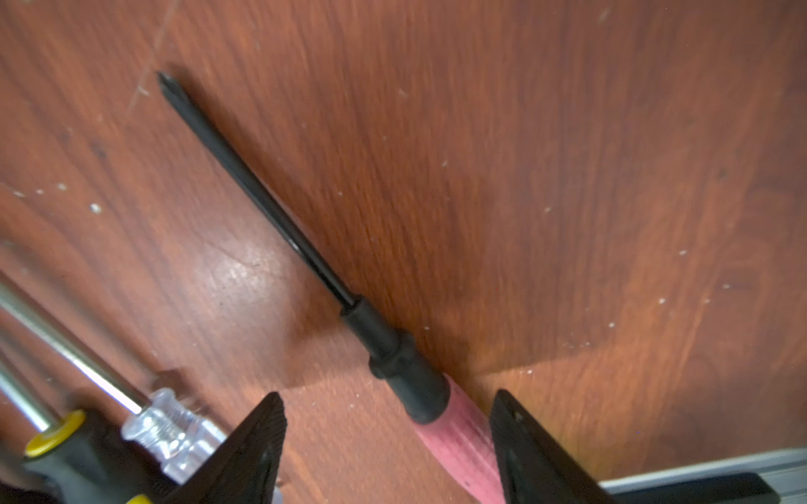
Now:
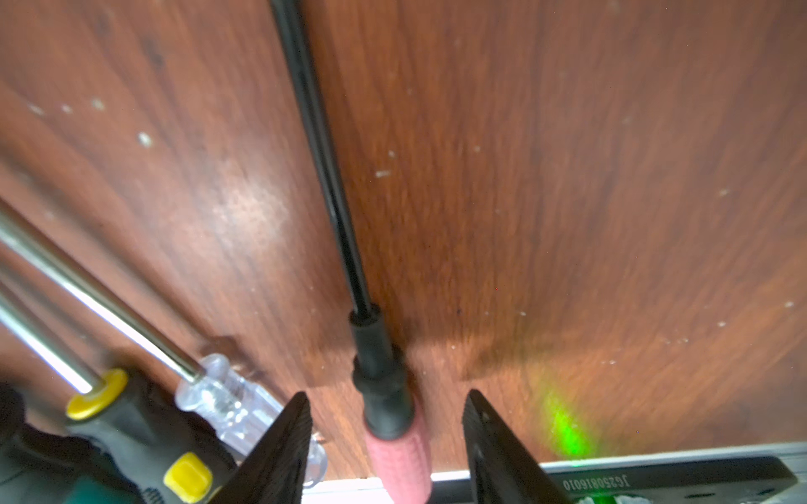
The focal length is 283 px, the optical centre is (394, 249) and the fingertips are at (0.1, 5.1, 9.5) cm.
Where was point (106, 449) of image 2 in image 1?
[59, 489]
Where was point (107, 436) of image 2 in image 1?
[60, 474]
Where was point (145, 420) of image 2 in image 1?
[97, 458]
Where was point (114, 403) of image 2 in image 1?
[68, 440]
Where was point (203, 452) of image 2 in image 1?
[154, 495]
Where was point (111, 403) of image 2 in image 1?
[65, 440]
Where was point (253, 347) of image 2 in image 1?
[197, 380]
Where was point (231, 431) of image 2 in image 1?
[175, 462]
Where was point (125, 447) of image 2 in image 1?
[76, 486]
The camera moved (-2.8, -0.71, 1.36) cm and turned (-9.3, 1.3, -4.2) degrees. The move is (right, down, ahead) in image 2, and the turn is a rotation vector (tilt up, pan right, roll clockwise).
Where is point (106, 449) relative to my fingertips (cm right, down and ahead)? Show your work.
Same point in image 1: (59, 489)
Lens distortion: small
Corrected for the turn = (59, 489) rotated by (9.3, -1.3, 4.2) degrees = (67, 402)
Shift in y = 402 - 449 = -47 px
Pixels from centre = 402 - 249 = 153 px
Depth = (focal length · move down - pixels from centre · move ahead) / shift = (283 · (-0.71) - 153 · 1.36) / (-47) = (-200.93 - 208.08) / (-47) = -409.01 / (-47) = 8.7 cm
Right of the camera ≈ -8.8 cm
Down from the camera ≈ 5.8 cm
Offset = (right, down, depth) - fingertips = (-8.8, 5.8, 8.7) - (0.1, 5.1, 9.5) = (-8.9, 0.7, -0.8) cm
Would the fingertips close on that exact spot? no
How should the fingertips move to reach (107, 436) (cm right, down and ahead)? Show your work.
Same point in image 1: (60, 474)
Lens distortion: small
Corrected for the turn = (60, 474) rotated by (9.3, -1.3, 4.2) degrees = (66, 389)
Shift in y = 389 - 436 = -47 px
Pixels from centre = 389 - 249 = 140 px
Depth = (focal length · move down - pixels from centre · move ahead) / shift = (283 · (-0.71) - 140 · 1.36) / (-47) = (-200.93 - 190.4) / (-47) = -391.33 / (-47) = 8.3 cm
Right of the camera ≈ -8.4 cm
Down from the camera ≈ 5.1 cm
Offset = (right, down, depth) - fingertips = (-8.4, 5.1, 8.3) - (0.1, 5.1, 9.5) = (-8.5, 0.0, -1.2) cm
Would the fingertips close on that exact spot? no
